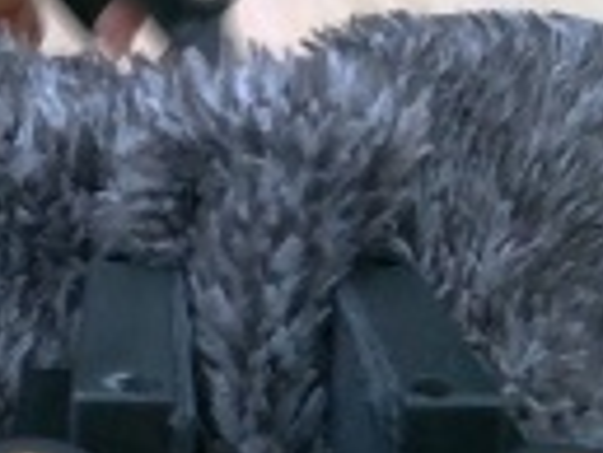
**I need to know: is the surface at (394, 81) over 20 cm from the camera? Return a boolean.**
False

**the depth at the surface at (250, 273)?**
That's 3.4 in.

